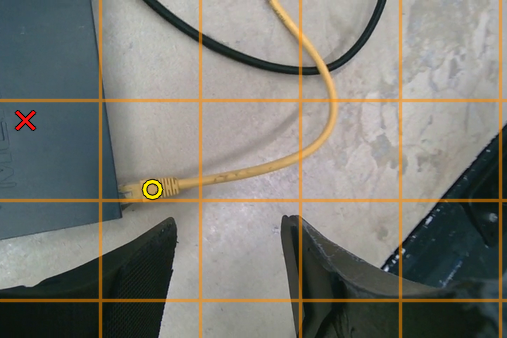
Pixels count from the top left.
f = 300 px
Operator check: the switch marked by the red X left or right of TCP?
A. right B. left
B
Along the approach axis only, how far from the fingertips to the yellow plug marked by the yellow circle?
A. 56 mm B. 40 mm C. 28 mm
C
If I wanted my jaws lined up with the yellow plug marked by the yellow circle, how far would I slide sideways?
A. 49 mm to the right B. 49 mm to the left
B
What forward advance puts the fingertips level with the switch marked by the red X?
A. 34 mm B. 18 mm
A
